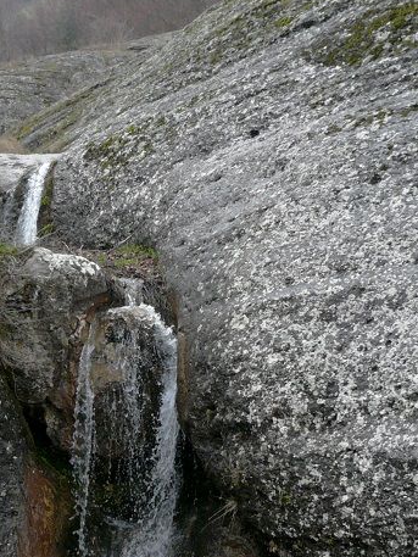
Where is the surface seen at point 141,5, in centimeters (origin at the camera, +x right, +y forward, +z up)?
(-391, 4353, 1546)

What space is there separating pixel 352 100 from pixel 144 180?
3140 millimetres

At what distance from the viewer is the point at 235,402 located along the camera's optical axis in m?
7.25

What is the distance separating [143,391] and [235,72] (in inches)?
223

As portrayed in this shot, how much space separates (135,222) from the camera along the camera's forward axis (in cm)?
1032

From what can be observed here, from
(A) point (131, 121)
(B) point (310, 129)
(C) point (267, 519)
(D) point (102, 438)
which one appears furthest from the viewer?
(A) point (131, 121)

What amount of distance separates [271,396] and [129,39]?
35368 mm

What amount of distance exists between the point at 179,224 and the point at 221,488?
378 cm

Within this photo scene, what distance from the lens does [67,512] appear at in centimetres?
764

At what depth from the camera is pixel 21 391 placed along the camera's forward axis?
787 centimetres

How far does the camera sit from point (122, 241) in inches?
406

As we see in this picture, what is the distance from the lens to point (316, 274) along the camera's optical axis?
7603 millimetres

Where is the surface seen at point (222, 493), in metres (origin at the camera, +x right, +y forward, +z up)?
(0.14, 7.19, -2.19)

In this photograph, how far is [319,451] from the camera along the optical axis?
6435 mm

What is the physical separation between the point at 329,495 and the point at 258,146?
200 inches

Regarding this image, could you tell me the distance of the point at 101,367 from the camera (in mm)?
8191

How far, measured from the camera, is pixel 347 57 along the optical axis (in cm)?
1008

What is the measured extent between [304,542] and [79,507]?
2726 millimetres

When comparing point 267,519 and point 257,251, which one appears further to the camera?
point 257,251

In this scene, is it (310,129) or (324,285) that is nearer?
(324,285)

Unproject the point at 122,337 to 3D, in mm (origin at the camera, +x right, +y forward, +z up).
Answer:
(-1009, 8344, -691)

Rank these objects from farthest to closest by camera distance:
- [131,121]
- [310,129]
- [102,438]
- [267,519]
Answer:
[131,121], [310,129], [102,438], [267,519]

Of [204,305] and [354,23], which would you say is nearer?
[204,305]
